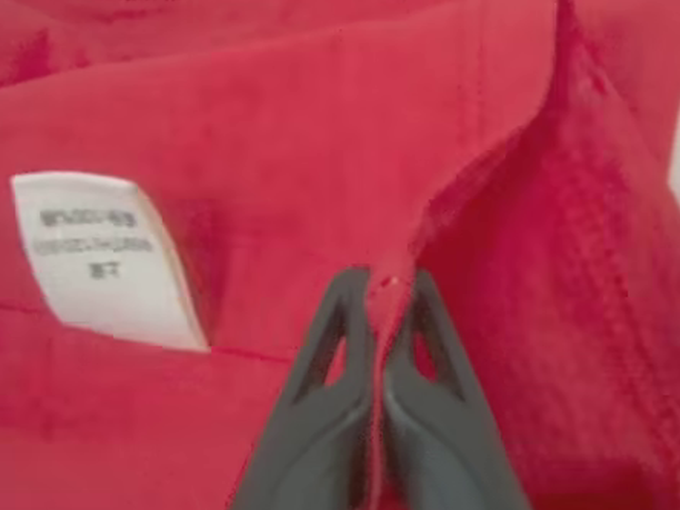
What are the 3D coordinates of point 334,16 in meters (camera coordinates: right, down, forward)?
(-0.002, -0.051, 0.158)

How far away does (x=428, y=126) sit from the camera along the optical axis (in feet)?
0.394

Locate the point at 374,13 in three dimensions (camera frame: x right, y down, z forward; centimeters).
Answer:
(0.7, -5.1, 15.5)

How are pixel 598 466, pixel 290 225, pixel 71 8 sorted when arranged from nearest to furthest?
pixel 598 466 < pixel 290 225 < pixel 71 8

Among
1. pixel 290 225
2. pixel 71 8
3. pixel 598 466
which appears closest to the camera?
pixel 598 466

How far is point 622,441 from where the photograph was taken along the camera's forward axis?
0.103 meters

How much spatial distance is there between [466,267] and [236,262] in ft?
0.130

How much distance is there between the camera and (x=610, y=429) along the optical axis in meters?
0.104

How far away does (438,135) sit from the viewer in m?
0.119

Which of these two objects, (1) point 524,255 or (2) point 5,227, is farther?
(2) point 5,227

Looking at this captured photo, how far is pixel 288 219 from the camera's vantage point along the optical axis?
127 mm

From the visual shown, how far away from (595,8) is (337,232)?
6.2cm

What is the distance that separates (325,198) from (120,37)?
79 mm

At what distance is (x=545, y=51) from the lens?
0.115 meters

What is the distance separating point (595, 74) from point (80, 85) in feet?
0.300

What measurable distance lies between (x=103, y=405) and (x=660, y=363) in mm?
91

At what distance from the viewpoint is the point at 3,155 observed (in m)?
0.135

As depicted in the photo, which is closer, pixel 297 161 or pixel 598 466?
pixel 598 466

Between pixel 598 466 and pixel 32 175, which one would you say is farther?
pixel 32 175

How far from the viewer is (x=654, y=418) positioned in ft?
0.337

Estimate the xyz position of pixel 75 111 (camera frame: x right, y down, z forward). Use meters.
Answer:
(-0.047, -0.026, 0.136)

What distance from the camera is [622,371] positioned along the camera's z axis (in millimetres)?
106

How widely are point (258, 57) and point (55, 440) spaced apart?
7.4 cm
